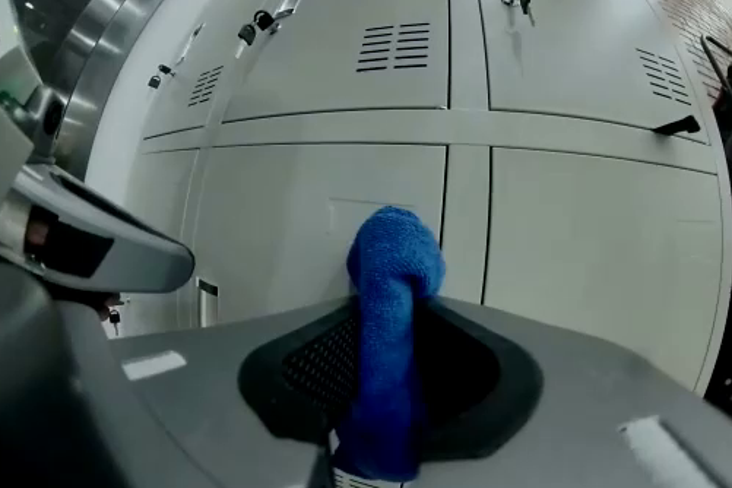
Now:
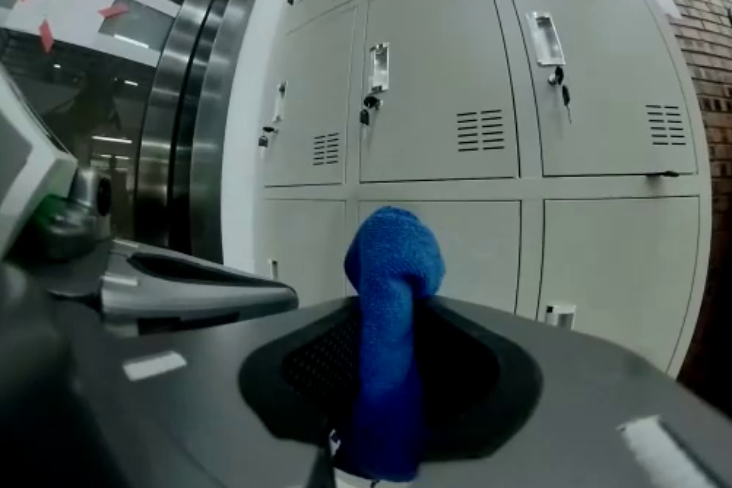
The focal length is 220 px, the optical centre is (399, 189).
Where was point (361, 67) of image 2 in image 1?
out of view
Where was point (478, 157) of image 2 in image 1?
[386, 77]
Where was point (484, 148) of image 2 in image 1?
[396, 66]
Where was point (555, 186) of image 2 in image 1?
[509, 126]
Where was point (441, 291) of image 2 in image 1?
[295, 305]
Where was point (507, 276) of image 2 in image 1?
hidden
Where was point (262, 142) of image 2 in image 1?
[153, 83]
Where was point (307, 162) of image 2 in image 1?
[184, 104]
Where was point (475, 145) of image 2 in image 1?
[384, 63]
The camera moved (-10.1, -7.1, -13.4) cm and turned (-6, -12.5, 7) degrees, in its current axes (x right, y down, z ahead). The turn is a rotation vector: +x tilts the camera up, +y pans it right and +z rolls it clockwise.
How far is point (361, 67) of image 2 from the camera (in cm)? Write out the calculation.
Match in image 1: out of view, so can't triangulate
Depth ≈ 40.5 cm
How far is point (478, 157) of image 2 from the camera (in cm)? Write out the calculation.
Match in image 1: (386, 77)
Lens distortion: too large to triangulate
Depth ≈ 30.7 cm
